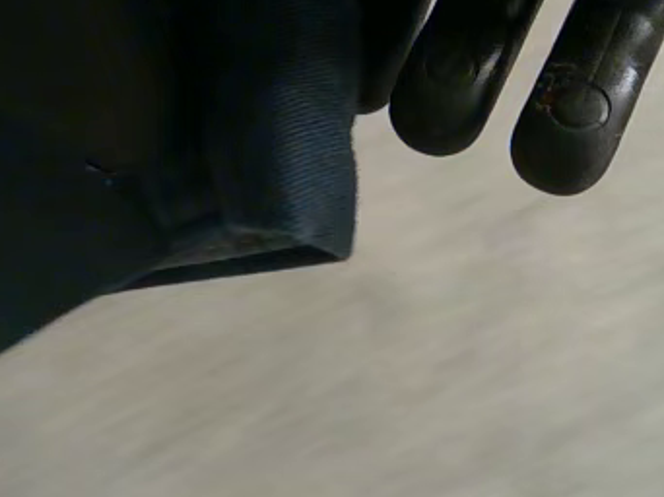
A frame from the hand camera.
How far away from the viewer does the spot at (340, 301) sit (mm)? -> I'd estimate 591 millimeters.
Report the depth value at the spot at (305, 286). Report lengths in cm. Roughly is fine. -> The spot at (305, 286) sits about 59 centimeters away.
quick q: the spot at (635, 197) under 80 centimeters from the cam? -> Yes.
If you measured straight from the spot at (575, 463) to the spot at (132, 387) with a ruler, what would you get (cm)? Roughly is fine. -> Around 35 centimeters.
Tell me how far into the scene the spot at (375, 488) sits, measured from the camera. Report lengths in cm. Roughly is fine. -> Its depth is about 59 centimeters.
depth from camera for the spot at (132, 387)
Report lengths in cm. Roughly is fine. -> It's 55 centimeters away.
